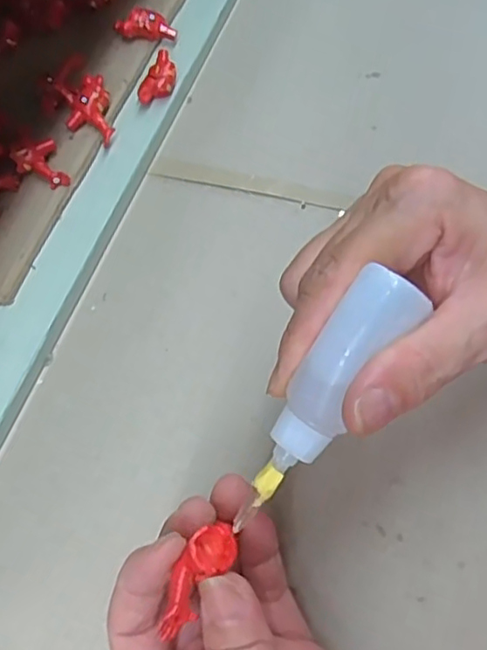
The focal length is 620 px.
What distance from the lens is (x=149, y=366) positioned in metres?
0.314

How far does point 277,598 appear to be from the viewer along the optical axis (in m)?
0.231

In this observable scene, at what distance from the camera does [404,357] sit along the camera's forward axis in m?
0.179

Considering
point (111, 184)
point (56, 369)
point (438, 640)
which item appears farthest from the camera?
point (111, 184)

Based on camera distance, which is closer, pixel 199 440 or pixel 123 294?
pixel 199 440

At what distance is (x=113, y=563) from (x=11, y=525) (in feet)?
0.171

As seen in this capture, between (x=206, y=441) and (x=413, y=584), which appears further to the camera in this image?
(x=206, y=441)

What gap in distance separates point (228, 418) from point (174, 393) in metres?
0.030

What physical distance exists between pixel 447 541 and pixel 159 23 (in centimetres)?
33.5

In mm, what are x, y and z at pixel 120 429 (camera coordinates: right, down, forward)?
(-59, 50, 301)

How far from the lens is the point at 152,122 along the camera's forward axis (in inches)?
14.65

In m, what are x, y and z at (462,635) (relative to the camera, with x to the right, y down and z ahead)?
(0.086, 0.122, 0.249)

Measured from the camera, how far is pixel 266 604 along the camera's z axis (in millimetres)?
228

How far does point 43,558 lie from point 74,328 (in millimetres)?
113

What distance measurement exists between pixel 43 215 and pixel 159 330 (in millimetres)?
95

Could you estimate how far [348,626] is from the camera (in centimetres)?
25.5

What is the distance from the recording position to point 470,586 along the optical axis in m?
0.257

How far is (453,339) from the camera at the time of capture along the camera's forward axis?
184 mm

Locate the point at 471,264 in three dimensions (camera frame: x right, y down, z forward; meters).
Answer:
(0.072, -0.019, 0.196)

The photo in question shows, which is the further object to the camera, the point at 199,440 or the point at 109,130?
the point at 109,130

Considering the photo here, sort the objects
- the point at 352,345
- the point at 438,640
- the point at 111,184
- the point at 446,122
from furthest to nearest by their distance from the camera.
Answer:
the point at 446,122 > the point at 111,184 > the point at 438,640 > the point at 352,345

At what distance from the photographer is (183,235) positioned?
1.136 ft
